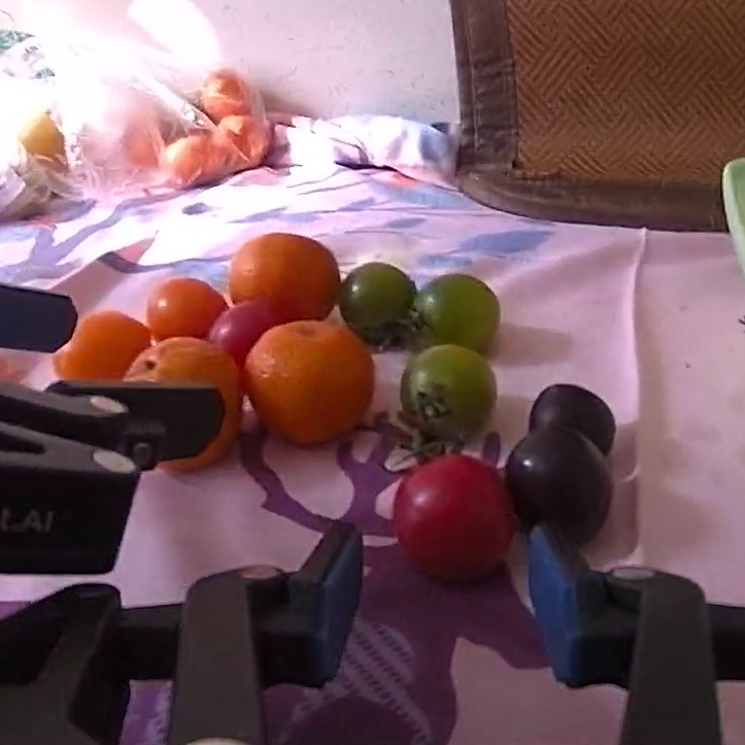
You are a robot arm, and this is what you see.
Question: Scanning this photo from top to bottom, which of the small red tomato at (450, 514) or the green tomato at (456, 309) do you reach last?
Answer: The small red tomato.

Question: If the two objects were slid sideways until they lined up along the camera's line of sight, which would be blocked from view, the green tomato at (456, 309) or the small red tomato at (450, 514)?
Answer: The green tomato.

